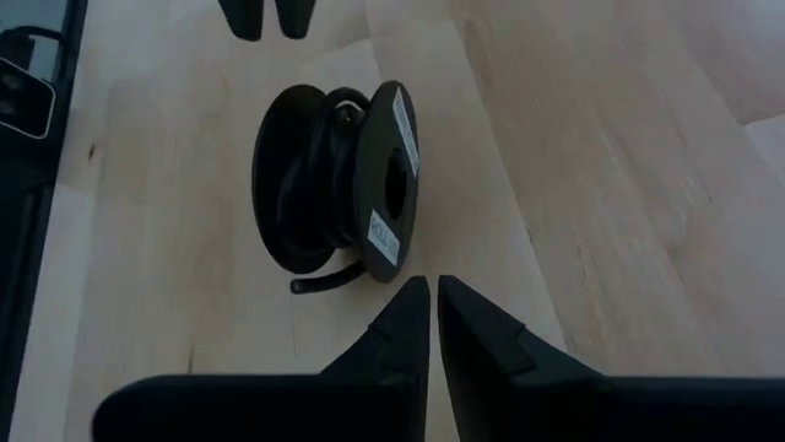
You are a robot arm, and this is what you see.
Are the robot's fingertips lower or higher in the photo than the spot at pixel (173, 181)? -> lower
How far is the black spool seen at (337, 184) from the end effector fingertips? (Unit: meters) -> 0.040 m
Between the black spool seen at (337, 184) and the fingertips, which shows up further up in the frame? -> the black spool seen at (337, 184)
